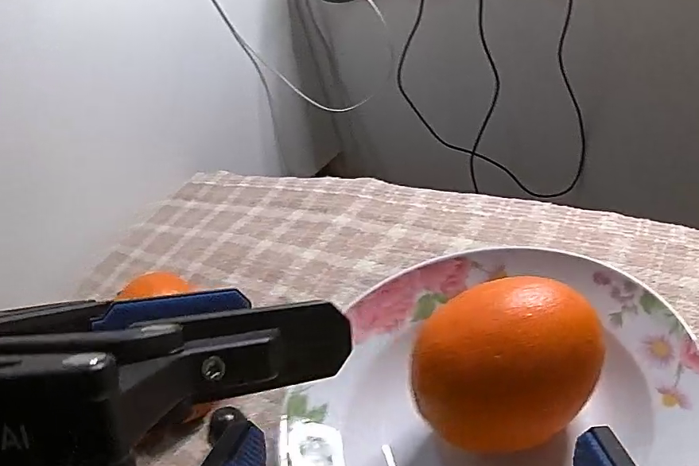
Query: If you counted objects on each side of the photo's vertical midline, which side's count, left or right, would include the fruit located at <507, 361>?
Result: right
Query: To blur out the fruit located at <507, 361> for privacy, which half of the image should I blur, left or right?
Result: right
